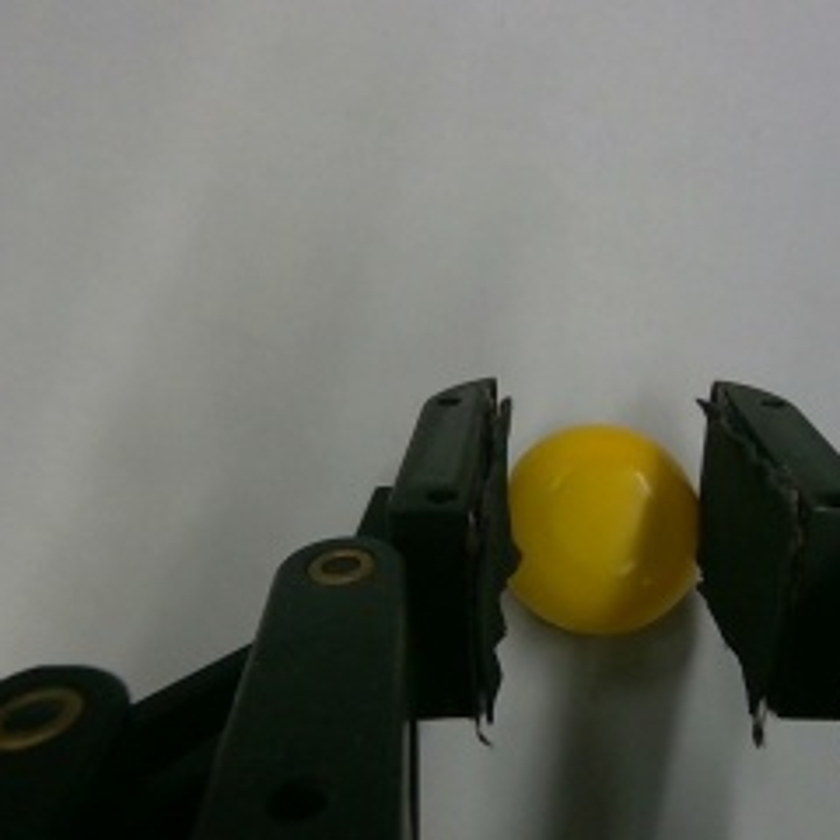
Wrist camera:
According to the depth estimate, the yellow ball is nine centimetres from the camera.
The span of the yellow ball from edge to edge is two centimetres.
